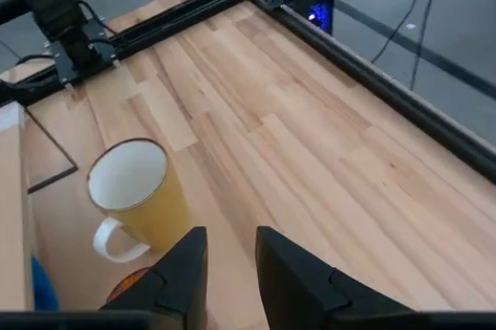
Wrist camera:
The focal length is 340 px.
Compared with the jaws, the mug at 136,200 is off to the left.
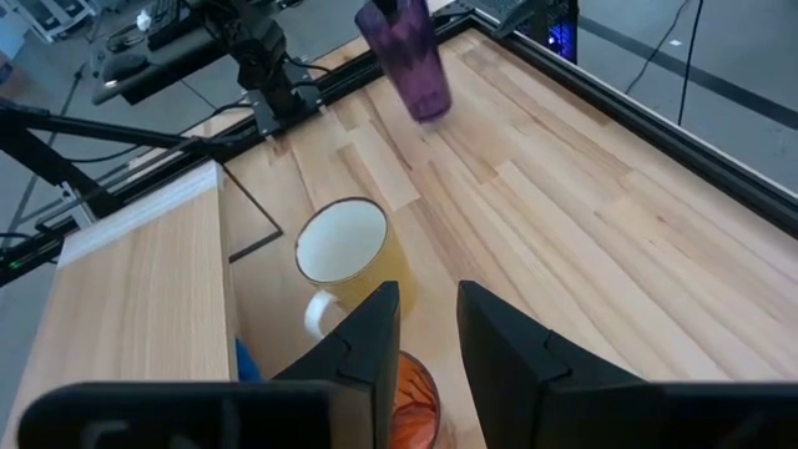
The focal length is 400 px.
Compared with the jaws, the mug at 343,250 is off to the left.
